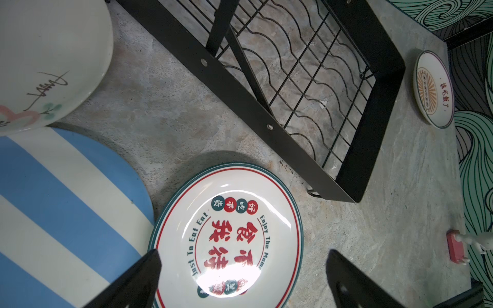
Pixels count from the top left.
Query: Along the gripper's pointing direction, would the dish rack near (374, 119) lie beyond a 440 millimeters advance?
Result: no
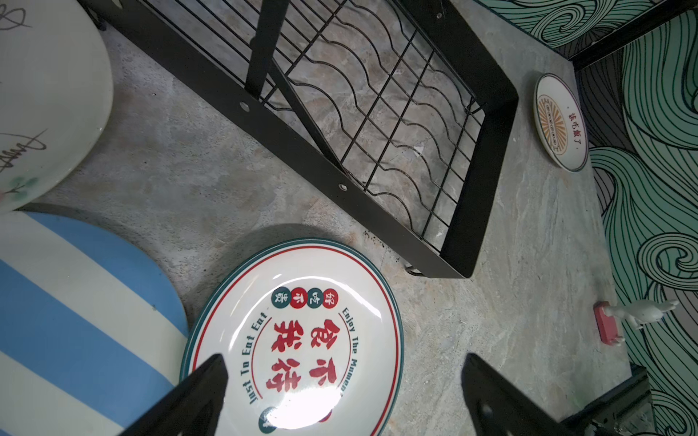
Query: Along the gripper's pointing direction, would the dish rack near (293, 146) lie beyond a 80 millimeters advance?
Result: yes
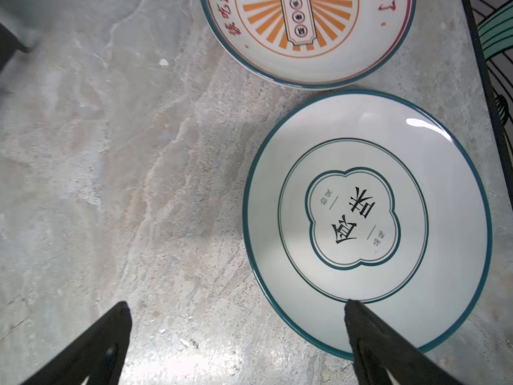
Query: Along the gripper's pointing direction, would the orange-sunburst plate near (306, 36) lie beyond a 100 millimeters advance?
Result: yes
